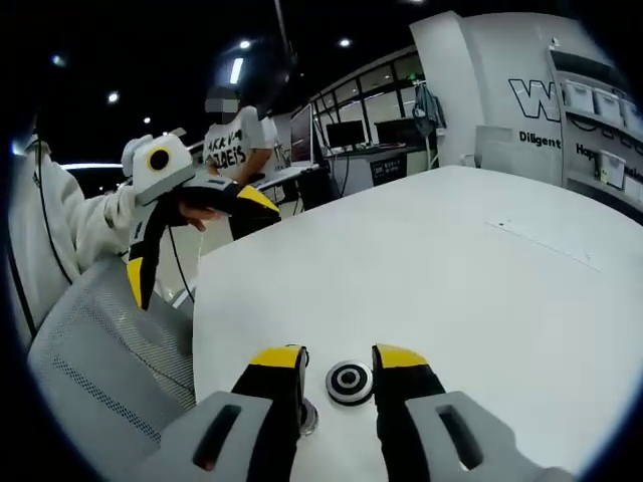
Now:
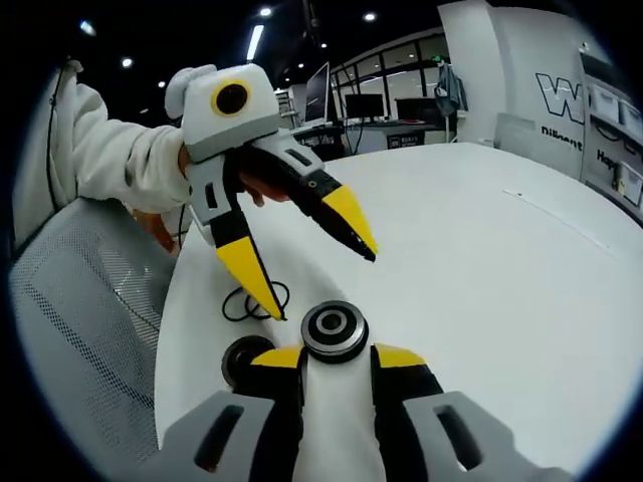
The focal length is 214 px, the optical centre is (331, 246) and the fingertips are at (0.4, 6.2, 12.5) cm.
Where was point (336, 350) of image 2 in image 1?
[351, 398]
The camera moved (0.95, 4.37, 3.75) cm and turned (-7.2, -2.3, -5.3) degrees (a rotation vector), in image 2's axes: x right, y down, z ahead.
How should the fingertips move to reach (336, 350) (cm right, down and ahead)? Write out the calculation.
Match in image 1: (351, 398)
Lens distortion: too large to triangulate
Estimated depth ≈ 11.5 cm
Right of the camera ≈ 0.3 cm
Down from the camera ≈ 6.1 cm
From the fingertips = (right, down, depth) − fingertips = (0.3, 6.1, 11.5) − (0.4, 6.2, 12.5) = (-0.1, -0.1, -1.0) cm
Between the fingers? yes
